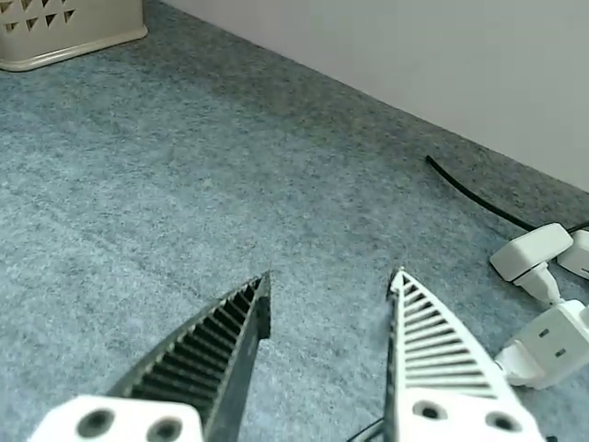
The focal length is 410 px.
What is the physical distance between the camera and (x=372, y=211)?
31.4cm

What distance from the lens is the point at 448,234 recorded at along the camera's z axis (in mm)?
313

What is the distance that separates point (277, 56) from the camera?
0.45m

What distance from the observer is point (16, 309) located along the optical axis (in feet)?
0.69

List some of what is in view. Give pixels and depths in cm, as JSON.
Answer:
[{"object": "basket", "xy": [64, 31], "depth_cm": 35.3}]

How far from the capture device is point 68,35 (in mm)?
358

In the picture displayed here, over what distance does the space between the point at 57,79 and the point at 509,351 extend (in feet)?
1.26

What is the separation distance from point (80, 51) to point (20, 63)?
51 mm

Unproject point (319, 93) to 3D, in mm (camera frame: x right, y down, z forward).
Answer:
(24, -128, 414)

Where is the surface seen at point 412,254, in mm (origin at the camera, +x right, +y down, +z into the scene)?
(82, 23, 292)

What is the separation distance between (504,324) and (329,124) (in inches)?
8.54

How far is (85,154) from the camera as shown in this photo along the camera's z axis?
0.29 metres

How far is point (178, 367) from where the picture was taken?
0.09 m

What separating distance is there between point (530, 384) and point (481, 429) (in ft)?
0.64

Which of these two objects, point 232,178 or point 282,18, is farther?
point 282,18

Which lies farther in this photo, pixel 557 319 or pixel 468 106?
pixel 468 106

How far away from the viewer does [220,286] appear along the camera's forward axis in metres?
0.24

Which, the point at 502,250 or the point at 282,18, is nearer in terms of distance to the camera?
the point at 502,250
